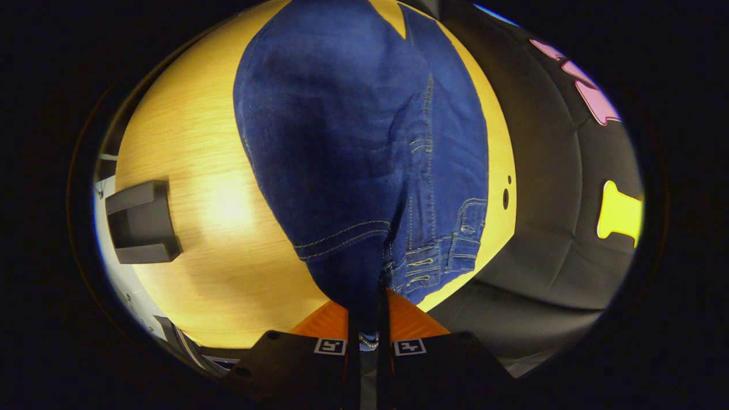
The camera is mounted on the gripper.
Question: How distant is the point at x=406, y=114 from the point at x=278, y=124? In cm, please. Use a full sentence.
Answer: The straight-line distance between the point at x=278, y=124 and the point at x=406, y=114 is 11.1 cm.

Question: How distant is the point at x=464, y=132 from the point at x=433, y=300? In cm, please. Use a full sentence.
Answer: The real-world distance between the point at x=433, y=300 and the point at x=464, y=132 is approximately 27.1 cm.

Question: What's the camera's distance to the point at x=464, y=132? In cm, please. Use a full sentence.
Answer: The distance between the lens and the point at x=464, y=132 is 21.0 cm.

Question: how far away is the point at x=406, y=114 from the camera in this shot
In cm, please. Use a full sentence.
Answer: Along the camera's viewing axis, the point at x=406, y=114 is 14.7 cm out.

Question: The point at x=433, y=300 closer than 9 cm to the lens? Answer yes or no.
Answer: no

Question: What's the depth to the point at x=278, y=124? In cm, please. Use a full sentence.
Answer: From the viewpoint of this photo, the point at x=278, y=124 is 9.4 cm away.

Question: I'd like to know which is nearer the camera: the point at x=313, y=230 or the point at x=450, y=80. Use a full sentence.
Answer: Of the point at x=313, y=230 and the point at x=450, y=80, the lower depth value goes to the point at x=313, y=230.

